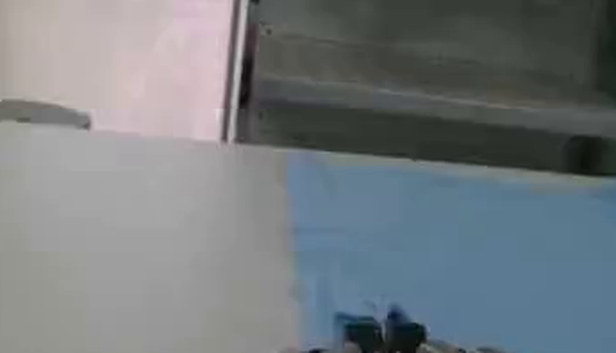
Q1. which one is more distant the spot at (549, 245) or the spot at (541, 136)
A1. The spot at (541, 136)

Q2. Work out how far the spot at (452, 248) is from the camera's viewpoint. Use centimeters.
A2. 37.4 cm

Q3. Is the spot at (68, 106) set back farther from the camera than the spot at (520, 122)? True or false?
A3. True

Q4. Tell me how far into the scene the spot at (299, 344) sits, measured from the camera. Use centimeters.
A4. 26.5 cm

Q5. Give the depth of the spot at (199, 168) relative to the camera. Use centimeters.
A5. 44.2 cm

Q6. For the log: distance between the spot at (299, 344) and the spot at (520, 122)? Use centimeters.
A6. 96.9 cm

